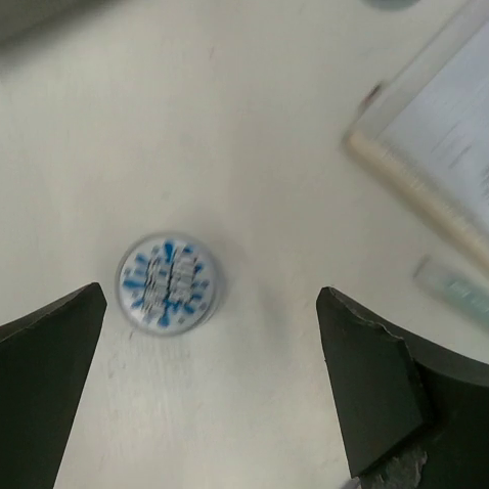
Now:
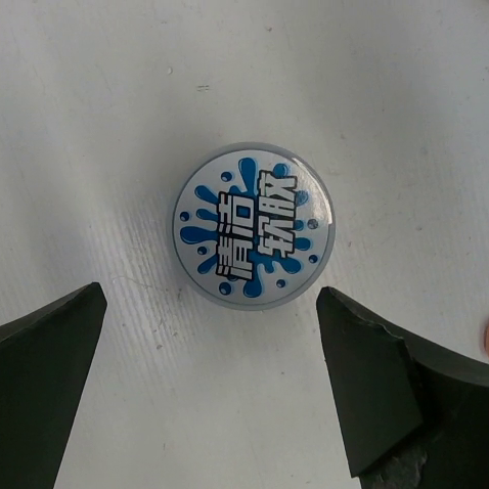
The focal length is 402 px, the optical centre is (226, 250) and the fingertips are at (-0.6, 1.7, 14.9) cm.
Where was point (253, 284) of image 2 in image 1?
[163, 320]
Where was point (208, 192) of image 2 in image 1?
[142, 259]
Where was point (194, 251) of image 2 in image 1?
[130, 295]
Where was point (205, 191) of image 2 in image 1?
[141, 259]
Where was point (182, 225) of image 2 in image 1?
[124, 279]
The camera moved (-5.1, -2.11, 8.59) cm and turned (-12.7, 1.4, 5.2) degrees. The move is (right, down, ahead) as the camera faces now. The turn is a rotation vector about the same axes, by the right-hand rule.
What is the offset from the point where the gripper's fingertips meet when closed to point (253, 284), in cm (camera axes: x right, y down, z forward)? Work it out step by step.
Same point in image 1: (163, 320)
Lens distortion: small
Without the rotation = (163, 320) rotated by (12.7, -1.4, -5.2) degrees = (156, 236)
Disparity in x = 156 − 253 = -97 px
Pixels from centre = 156 − 226 = -70 px
Depth = (focal length × move right − pixels from centre × move ahead) ÷ disparity = (402 × (-5.1) − (-70) × 8.59) ÷ (-97) = (-2050.2 − (-601.3)) ÷ (-97) = -1448.9 ÷ (-97) = 14.9 cm
Right of the camera = (x − centre x) × depth ÷ focal length = (253 − 226) × 14.9 ÷ 402 = 1.0 cm
Down from the camera = (y − centre y) × depth ÷ focal length = (284 − 250) × 14.9 ÷ 402 = 1.3 cm
From the fingertips = (right, down, depth) − fingertips = (1.0, 1.3, 14.9) − (-0.6, 1.7, 14.9) = (1.6, -0.4, 0.0) cm
Between the fingers? yes
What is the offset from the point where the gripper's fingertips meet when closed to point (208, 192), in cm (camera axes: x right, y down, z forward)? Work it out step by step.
Same point in image 1: (142, 259)
Lens distortion: small
Without the rotation = (142, 259) rotated by (12.7, -1.4, -5.2) degrees = (127, 177)
Disparity in x = 127 − 208 = -81 px
Pixels from centre = 127 − 226 = -99 px
Depth = (focal length × move right − pixels from centre × move ahead) ÷ disparity = (402 × (-5.1) − (-99) × 8.59) ÷ (-81) = (-2050.2 − (-850.41)) ÷ (-81) = -1199.79 ÷ (-81) = 14.8 cm
Right of the camera = (x − centre x) × depth ÷ focal length = (208 − 226) × 14.8 ÷ 402 = -0.7 cm
Down from the camera = (y − centre y) × depth ÷ focal length = (192 − 250) × 14.8 ÷ 402 = -2.1 cm
From the fingertips = (right, down, depth) − fingertips = (-0.7, -2.1, 14.8) − (-0.6, 1.7, 14.9) = (-0.1, -3.8, -0.1) cm
Between the fingers? no
